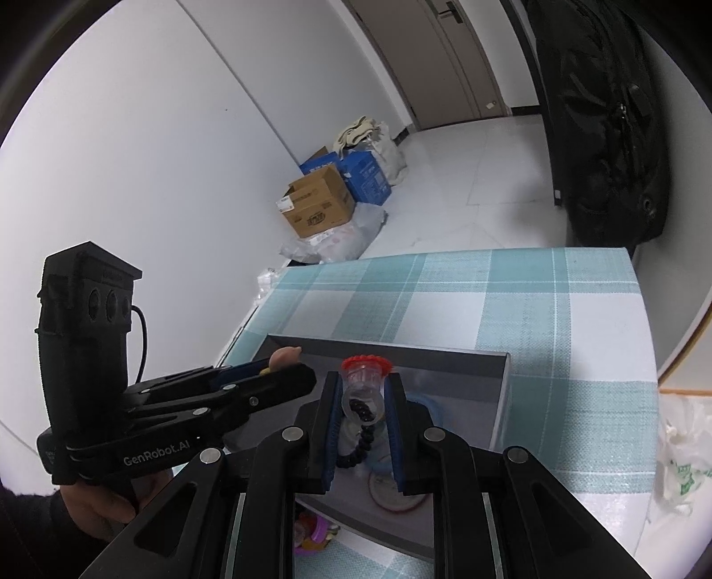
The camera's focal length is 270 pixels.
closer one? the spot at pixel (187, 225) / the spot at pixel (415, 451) The spot at pixel (415, 451)
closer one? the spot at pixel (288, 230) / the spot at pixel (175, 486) The spot at pixel (175, 486)
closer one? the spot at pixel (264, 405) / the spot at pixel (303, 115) The spot at pixel (264, 405)
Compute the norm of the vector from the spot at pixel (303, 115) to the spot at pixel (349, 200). 25.2 inches
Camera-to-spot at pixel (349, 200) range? 44.4 inches
